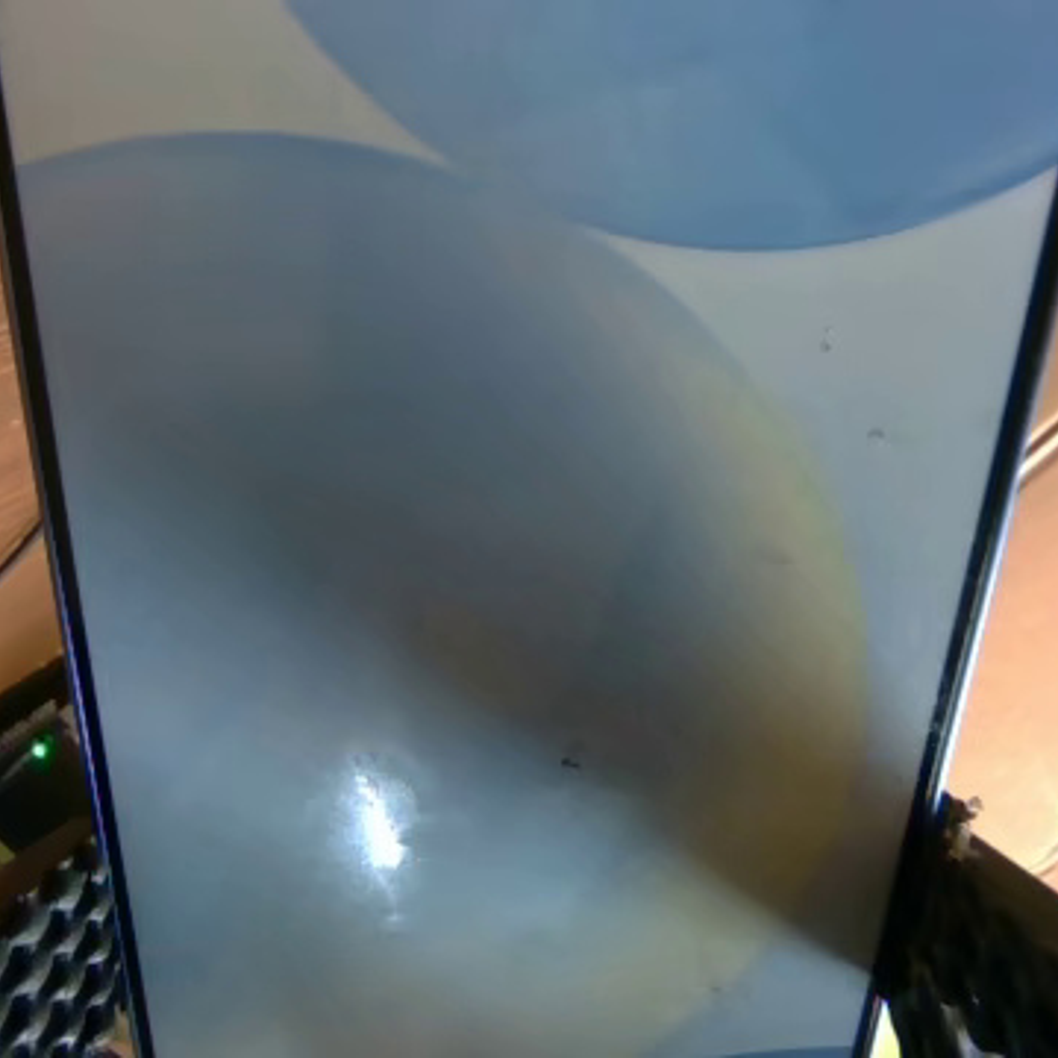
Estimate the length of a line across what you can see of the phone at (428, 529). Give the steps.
Real span ~ 7.5 cm
Edge pixels: (48, 529), (1000, 529)
Apparent span = 1000 - 48 = 952 px
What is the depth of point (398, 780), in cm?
8.4
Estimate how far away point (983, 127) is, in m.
0.063
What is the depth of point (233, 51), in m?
0.062
